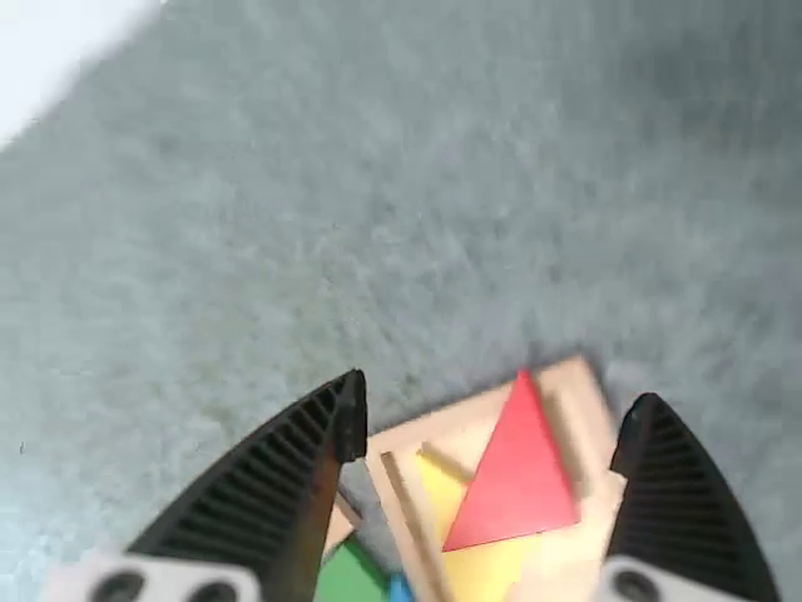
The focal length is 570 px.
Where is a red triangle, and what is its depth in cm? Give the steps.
Pixel: (514, 482)
Endpoints: (481, 459), (575, 500)
Span in the image = sqrt((575 - 481)**2 + (500 - 459)**2) = 103 px
Actual span ~ 4.6 cm
Depth = focal length * actual span / span in the image = 570 * 4.6 / 103 = 25.5 cm
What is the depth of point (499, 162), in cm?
27.2
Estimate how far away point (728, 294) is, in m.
0.231
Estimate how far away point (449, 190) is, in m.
0.285
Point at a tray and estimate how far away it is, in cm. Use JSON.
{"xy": [589, 378], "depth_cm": 25.4}
